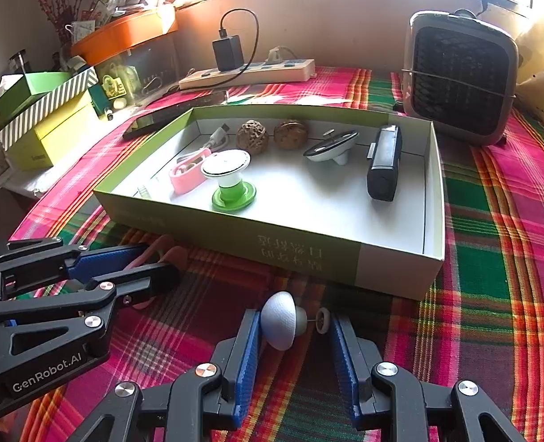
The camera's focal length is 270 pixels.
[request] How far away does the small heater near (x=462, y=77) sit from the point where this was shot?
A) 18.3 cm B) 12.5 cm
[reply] A) 18.3 cm
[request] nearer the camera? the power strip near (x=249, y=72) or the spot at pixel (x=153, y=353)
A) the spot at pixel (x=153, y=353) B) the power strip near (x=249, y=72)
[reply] A) the spot at pixel (x=153, y=353)
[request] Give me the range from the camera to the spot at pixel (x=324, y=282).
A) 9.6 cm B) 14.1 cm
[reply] B) 14.1 cm
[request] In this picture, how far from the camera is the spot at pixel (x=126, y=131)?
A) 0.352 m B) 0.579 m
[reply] A) 0.352 m
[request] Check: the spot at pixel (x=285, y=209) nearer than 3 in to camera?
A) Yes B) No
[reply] B) No
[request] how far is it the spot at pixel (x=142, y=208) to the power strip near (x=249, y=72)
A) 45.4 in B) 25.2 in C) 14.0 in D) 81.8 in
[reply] C) 14.0 in
